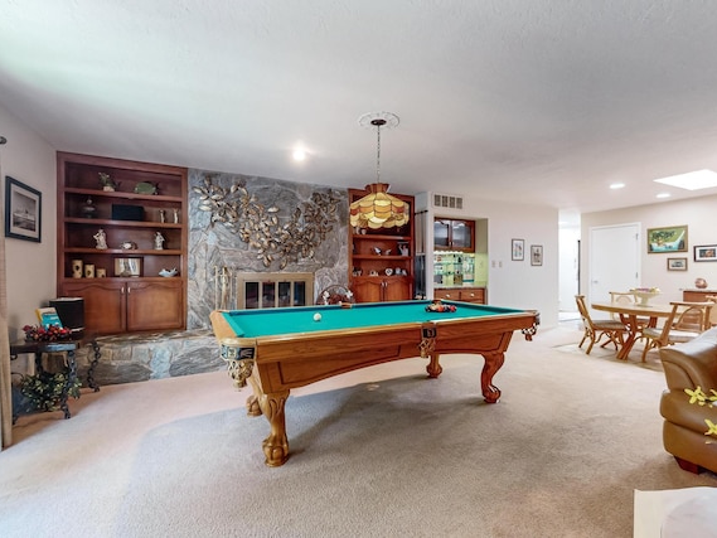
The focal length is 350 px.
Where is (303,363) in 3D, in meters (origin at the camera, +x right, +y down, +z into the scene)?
(-0.34, 0.59, 2.24)

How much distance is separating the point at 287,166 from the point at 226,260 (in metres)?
1.55

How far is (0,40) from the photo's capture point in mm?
2098

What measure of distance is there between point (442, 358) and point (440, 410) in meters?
1.71

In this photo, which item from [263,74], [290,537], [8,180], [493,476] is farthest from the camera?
[8,180]

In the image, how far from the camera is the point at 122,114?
121 inches

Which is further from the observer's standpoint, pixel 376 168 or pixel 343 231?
pixel 343 231

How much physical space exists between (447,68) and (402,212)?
1158 millimetres

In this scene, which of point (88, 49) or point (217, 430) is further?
point (217, 430)

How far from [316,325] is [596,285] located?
739 centimetres

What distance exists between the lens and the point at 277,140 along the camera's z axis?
11.8ft

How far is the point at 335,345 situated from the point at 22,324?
3.08 meters

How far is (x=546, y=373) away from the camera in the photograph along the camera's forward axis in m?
3.89

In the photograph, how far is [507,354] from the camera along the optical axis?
4678 millimetres

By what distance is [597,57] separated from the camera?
2098 millimetres

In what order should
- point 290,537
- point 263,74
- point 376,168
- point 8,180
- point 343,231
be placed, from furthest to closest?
point 343,231 > point 376,168 > point 8,180 > point 263,74 > point 290,537

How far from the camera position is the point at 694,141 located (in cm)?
339

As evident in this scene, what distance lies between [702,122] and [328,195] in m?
4.33

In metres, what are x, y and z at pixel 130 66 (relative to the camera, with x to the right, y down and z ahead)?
(-1.45, -1.30, 2.32)

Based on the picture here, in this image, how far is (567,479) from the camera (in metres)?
1.95

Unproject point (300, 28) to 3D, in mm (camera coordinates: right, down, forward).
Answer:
(-308, -1298, 1923)

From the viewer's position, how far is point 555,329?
6.74 m

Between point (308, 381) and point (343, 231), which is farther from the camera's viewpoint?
point (343, 231)
